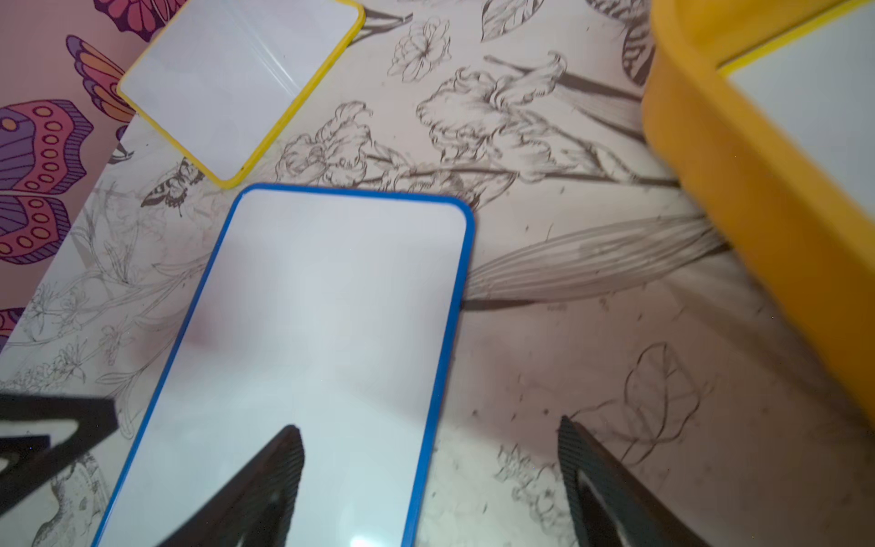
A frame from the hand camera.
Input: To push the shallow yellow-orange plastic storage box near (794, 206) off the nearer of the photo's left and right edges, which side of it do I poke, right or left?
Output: Left.
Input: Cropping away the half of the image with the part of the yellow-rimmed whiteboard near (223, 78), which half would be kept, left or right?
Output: Right.
